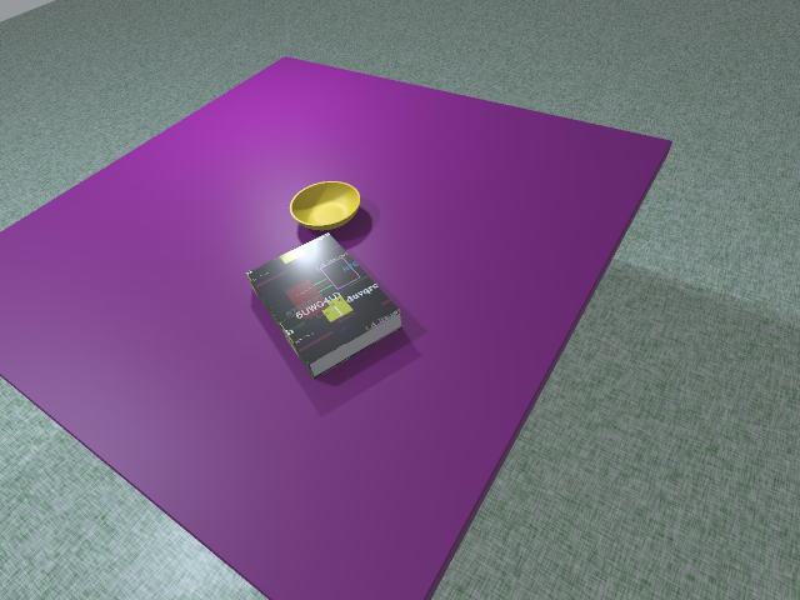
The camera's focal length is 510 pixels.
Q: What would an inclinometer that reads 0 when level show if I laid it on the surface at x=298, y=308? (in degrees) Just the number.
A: 0
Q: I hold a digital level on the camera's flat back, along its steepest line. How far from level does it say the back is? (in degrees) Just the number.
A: 42
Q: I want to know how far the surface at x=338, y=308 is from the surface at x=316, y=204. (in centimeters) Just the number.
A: 26.0
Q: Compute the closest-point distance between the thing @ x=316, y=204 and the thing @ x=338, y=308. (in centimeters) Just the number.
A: 2.0
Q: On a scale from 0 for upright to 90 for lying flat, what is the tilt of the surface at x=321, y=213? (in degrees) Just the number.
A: 89
